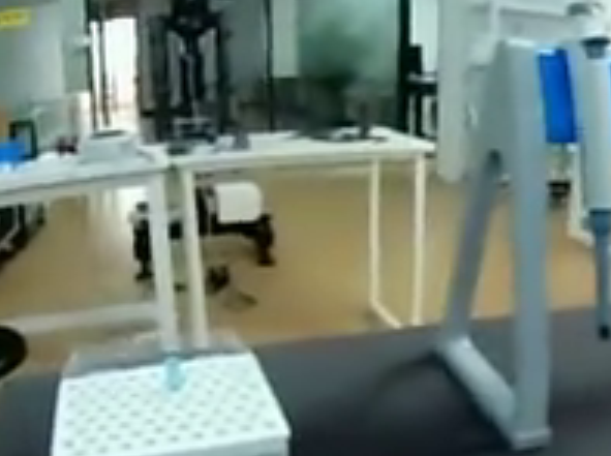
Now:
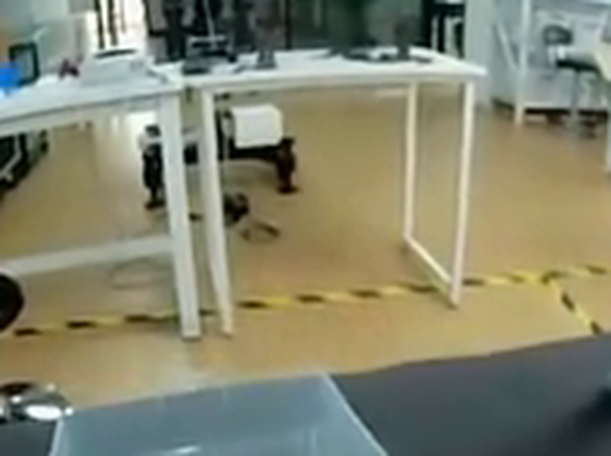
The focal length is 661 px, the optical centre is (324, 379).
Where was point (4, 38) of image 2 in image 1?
[4, 115]
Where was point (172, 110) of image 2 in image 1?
[158, 187]
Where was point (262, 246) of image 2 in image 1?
[241, 313]
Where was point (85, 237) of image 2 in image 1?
[79, 303]
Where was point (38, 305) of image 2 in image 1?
[39, 358]
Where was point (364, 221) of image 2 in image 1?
[336, 290]
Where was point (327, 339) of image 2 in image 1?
hidden
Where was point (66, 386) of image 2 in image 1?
hidden
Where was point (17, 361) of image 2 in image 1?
hidden
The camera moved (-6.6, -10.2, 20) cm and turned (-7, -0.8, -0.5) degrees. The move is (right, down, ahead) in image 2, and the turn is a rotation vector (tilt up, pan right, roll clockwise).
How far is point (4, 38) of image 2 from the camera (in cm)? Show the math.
In image 1: (4, 115)
Lens distortion: too large to triangulate
Estimated depth ≈ 275.9 cm
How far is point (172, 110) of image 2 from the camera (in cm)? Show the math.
In image 1: (158, 187)
Lens distortion: too large to triangulate
Estimated depth ≈ 149.3 cm
